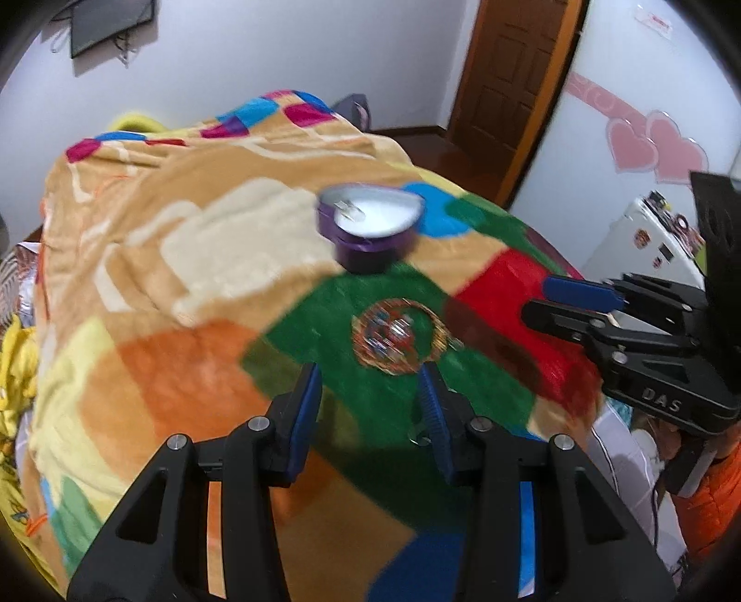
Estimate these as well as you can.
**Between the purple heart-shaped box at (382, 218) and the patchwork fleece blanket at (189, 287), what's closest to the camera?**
patchwork fleece blanket

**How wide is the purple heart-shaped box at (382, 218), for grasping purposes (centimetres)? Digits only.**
9.0

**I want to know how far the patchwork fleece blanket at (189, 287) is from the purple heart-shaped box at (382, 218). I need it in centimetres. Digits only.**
18.1

